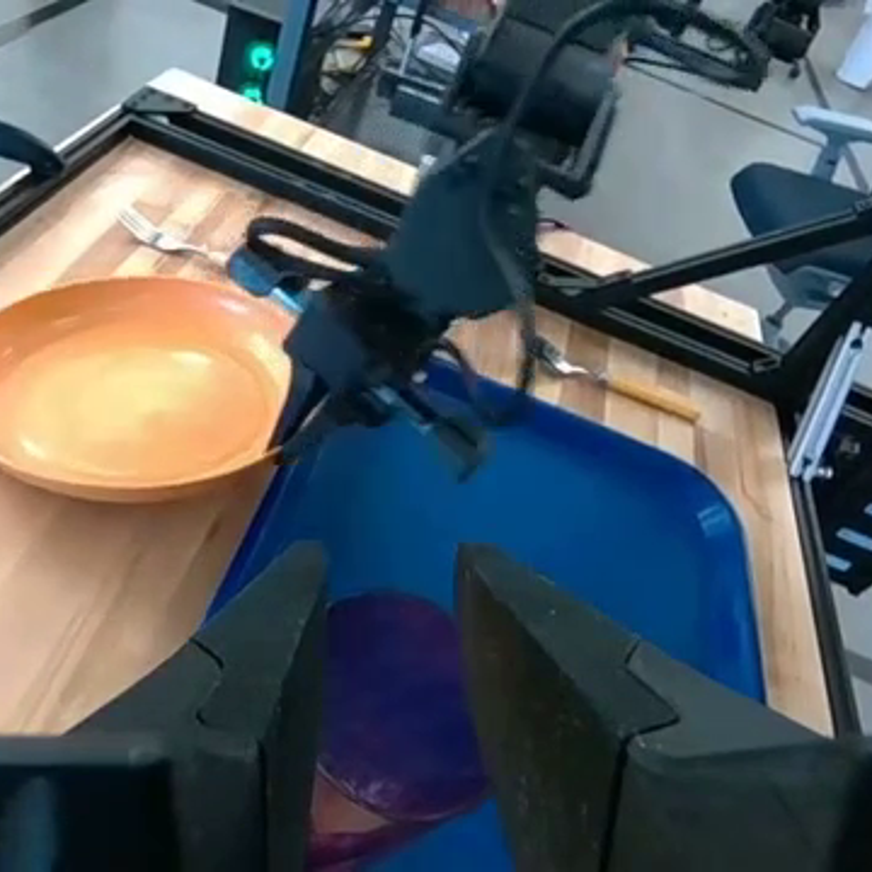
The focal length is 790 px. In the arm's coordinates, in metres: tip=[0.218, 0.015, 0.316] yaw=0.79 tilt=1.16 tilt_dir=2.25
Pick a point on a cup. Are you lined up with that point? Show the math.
Cup: at (391, 703)
Where the gripper would land if lowered vertically: below the image
Gap right in the image: about 0.056 m
Gap up in the image: about 0.071 m
Image right, in the arm's axes = (cos(yaw), sin(yaw)) = (cos(0.79), sin(0.79)) = (0.704, 0.710)
Image up, in the arm's axes = (-sin(yaw), cos(yaw)) = (-0.710, 0.704)
Move = gap right * image right + gap up * image up = 0.056 * (0.704, 0.710) + 0.071 * (-0.710, 0.704) = (-0.011, 0.090) m
Goal = tip + move = (0.218, 0.015) + (-0.011, 0.090) = (0.207, 0.105) m
Distance to move = sqrt((-0.011)^2 + 0.090^2) = 0.091 m
Lined up (within 0.02 m)? 0.091 >= 0.02, so no
